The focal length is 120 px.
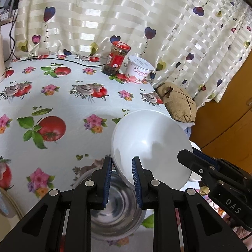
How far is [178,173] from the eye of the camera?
5.50 inches

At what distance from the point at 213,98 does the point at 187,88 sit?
0.24m

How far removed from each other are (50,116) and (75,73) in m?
0.21

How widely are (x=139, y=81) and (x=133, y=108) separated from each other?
6.73 inches

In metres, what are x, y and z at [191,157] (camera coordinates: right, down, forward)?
(0.080, 0.037, 0.124)

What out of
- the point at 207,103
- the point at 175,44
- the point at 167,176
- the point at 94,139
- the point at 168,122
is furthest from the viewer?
the point at 207,103

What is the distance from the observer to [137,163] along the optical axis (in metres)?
0.10

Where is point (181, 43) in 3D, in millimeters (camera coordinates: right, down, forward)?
(294, -432, 461)

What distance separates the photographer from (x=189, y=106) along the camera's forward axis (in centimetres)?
64.4

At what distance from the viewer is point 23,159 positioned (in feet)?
0.52

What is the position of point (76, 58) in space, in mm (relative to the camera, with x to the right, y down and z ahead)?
(-215, -302, 439)

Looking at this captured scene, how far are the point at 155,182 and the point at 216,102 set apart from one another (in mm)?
1002

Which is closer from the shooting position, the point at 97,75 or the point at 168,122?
the point at 168,122

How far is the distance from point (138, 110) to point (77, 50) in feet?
1.56

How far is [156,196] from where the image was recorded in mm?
66

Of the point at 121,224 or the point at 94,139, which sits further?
the point at 94,139

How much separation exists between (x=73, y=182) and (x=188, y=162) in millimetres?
190

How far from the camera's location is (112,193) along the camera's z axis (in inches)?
7.87

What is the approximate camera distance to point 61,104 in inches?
10.61

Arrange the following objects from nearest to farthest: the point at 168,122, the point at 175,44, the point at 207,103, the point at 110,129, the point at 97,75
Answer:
the point at 168,122
the point at 110,129
the point at 97,75
the point at 175,44
the point at 207,103

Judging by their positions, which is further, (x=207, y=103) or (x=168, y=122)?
(x=207, y=103)

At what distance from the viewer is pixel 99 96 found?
34.4 centimetres

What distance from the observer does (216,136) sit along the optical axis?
75.9cm
